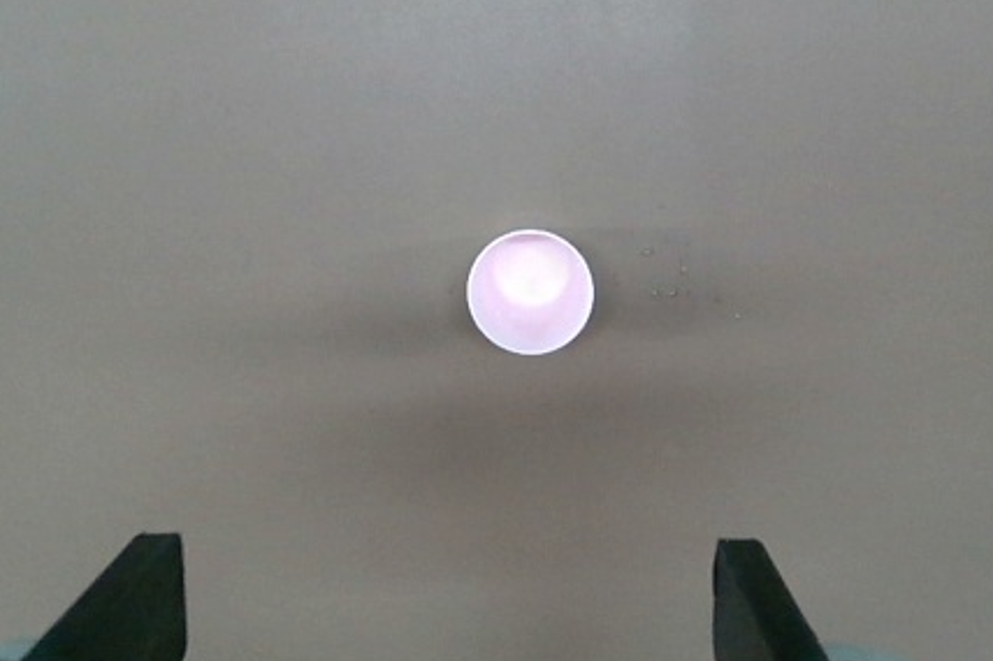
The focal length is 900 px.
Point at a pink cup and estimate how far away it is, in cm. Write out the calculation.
Location: (532, 291)
Edge pixels: (467, 292), (592, 292)
Apparent size = 592 − 467 = 125 px
Physical size ≈ 8.0 cm
Depth = focal length × physical size ÷ apparent size = 900 × 8.0 ÷ 125 = 57.6 cm
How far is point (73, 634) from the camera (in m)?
0.117
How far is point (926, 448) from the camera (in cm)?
63.6
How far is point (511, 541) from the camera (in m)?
0.652
